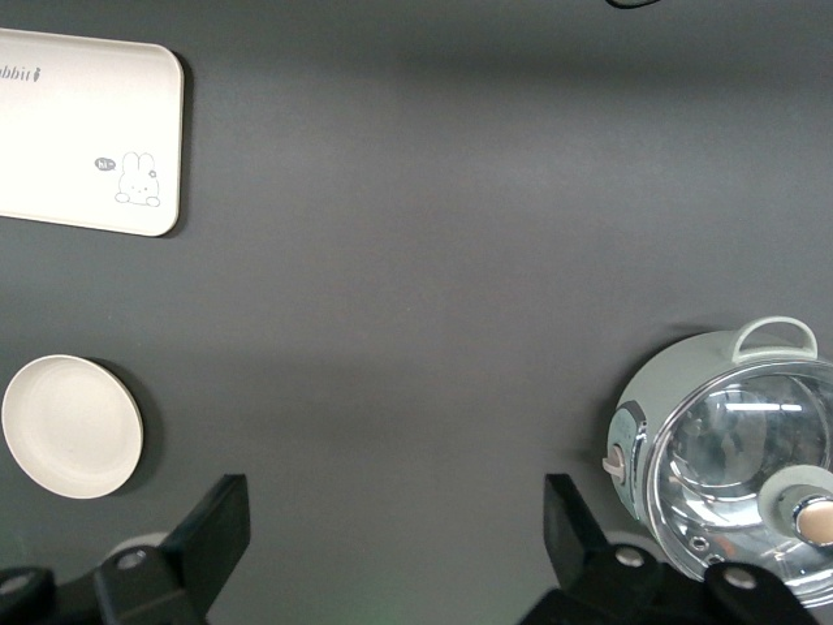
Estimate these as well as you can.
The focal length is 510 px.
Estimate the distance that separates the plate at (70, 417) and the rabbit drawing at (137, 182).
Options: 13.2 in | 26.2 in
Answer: 13.2 in
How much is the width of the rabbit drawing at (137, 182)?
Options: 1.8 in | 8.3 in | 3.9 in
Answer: 1.8 in
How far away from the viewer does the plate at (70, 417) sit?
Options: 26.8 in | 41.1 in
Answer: 26.8 in
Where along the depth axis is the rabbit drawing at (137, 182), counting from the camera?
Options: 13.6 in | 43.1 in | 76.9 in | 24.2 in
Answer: 24.2 in
